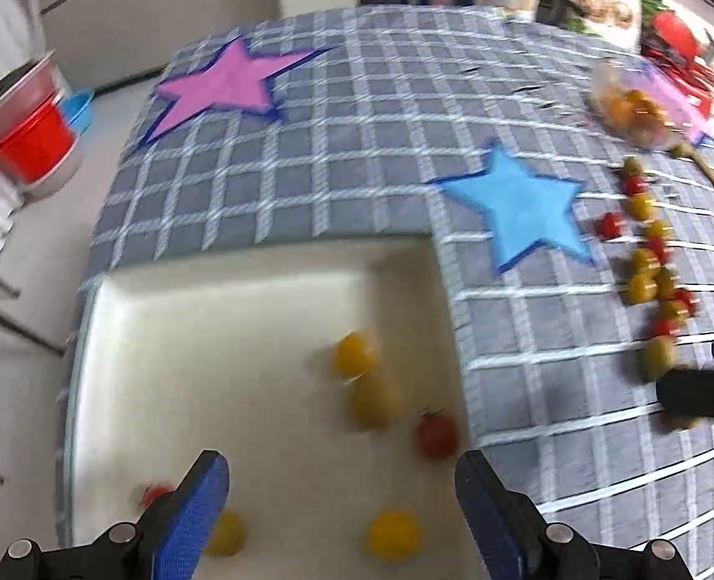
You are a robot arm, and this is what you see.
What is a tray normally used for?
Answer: A tray is normally used for holding or carrying things.
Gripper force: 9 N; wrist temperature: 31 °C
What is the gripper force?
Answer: 9 N
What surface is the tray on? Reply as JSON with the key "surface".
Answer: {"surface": "table with a checked cloth"}
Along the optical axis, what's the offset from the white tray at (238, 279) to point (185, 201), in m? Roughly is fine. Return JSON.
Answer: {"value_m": 0.05}
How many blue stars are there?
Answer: There is one blue star.
